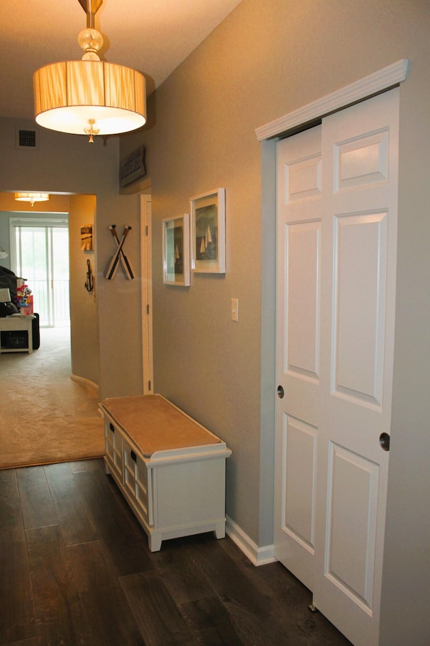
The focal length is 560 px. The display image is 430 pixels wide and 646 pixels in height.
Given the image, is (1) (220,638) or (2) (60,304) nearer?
(1) (220,638)

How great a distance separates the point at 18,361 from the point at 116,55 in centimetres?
620

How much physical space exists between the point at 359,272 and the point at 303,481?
1035 millimetres

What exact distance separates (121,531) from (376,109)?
8.19 ft

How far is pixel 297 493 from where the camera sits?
103 inches

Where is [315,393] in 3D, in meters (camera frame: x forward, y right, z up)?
(2.42, 0.43, -0.30)

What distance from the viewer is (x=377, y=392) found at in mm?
2002

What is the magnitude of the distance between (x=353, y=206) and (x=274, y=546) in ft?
5.70

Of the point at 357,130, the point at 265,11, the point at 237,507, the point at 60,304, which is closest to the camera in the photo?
the point at 357,130

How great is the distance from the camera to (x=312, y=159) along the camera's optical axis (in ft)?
7.82

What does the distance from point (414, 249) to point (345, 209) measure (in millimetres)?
421

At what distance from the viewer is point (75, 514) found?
3.36 m

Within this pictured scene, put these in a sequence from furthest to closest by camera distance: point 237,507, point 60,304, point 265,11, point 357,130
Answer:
point 60,304, point 237,507, point 265,11, point 357,130

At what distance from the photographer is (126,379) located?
17.9ft

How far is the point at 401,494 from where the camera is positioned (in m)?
1.89

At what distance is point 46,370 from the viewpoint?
7.95m

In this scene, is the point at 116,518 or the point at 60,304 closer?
the point at 116,518

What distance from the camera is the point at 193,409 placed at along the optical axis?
363 cm

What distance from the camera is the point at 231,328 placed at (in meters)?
3.04

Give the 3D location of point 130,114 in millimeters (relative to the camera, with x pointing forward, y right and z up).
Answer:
(2215, -334, 817)

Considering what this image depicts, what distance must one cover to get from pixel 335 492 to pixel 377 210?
1124 mm

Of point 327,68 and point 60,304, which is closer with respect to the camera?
point 327,68

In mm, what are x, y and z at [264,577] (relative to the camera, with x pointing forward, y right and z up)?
(2672, 234, -1201)
